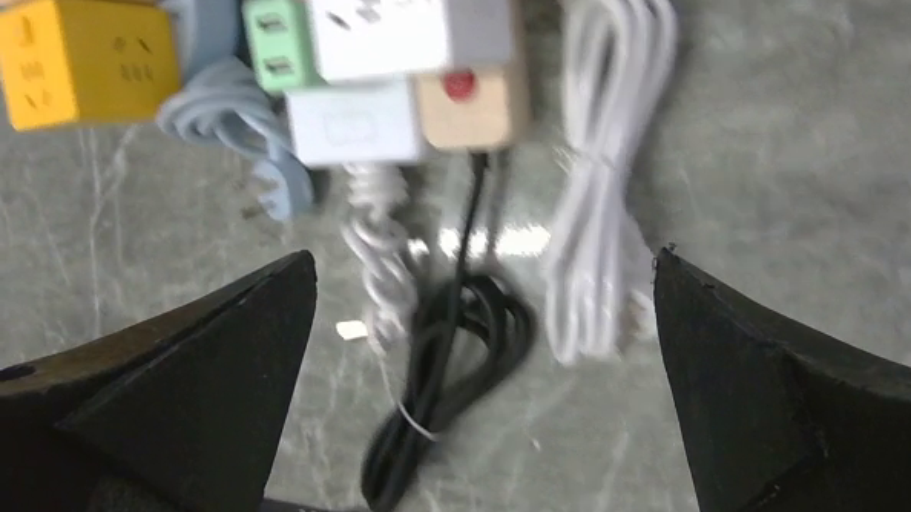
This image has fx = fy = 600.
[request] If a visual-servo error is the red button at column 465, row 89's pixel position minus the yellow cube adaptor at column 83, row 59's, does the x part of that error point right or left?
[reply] Right
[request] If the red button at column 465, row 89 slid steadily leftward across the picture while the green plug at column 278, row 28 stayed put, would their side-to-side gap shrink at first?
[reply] Yes
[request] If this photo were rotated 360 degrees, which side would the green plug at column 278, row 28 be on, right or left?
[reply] Left
